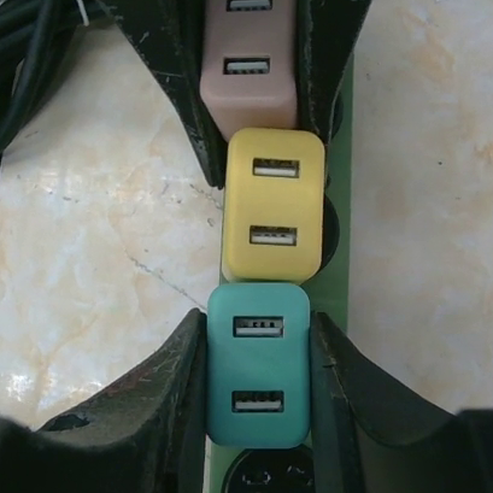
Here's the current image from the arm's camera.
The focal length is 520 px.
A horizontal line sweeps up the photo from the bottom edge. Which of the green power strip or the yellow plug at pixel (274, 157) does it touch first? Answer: The green power strip
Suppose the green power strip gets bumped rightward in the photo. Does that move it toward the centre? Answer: No
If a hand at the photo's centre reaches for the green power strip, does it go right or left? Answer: Right
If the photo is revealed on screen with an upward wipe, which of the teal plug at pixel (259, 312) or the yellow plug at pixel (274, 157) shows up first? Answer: The teal plug
